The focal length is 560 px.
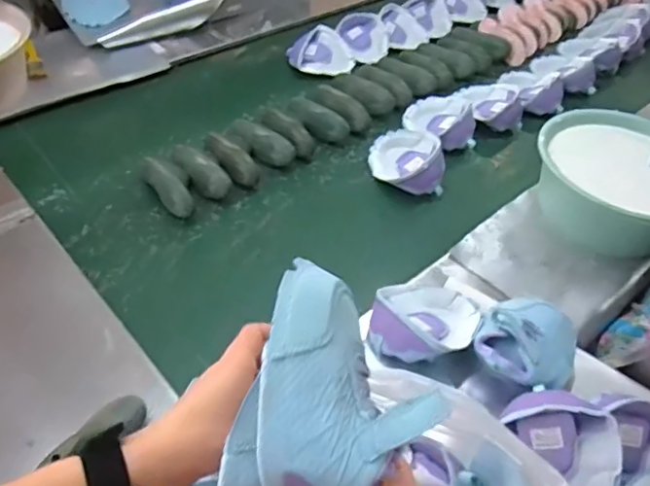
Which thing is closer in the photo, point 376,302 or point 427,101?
point 376,302

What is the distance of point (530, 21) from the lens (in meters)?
1.55

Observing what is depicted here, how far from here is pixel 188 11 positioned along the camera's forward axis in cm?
132.8

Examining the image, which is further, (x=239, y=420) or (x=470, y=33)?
(x=470, y=33)

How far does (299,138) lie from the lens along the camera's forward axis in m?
1.11

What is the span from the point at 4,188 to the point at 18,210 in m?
0.07

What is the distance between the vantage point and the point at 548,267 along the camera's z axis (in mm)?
944

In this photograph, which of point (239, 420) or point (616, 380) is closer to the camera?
point (239, 420)

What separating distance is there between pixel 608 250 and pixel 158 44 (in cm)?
105.9

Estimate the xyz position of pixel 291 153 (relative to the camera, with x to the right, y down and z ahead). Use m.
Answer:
(-0.066, -0.176, 1.100)

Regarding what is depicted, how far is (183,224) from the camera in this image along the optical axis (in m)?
0.98

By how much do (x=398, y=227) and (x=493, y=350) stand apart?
322 mm

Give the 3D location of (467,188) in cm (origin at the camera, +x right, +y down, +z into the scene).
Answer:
(28.2, -10.9, 111.1)

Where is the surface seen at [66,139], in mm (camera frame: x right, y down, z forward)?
(-514, -206, 1118)

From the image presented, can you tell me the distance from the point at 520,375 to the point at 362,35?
3.296 ft

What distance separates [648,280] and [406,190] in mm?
447

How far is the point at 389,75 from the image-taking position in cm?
129.6

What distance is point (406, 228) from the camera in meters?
1.00

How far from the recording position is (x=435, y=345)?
0.76 m

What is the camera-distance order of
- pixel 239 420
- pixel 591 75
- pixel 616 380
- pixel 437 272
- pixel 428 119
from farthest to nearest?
pixel 591 75, pixel 428 119, pixel 437 272, pixel 616 380, pixel 239 420

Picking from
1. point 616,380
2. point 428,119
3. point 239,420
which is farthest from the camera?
point 428,119

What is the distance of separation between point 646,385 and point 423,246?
39.1cm

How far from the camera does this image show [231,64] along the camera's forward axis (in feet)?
4.40
